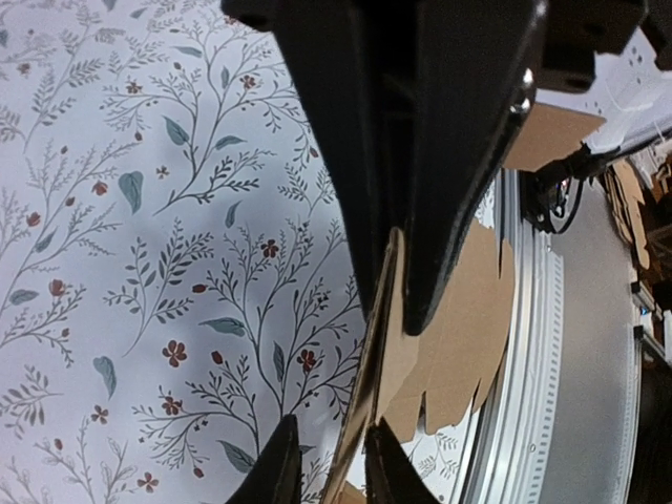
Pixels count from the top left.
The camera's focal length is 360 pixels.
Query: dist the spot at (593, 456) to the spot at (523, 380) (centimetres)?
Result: 27.6 centimetres.
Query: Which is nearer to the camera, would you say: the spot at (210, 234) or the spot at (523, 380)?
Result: The spot at (210, 234).
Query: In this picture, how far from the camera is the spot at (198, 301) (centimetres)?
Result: 23.4 centimetres.
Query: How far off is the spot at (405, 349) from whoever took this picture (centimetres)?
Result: 9.5 centimetres.
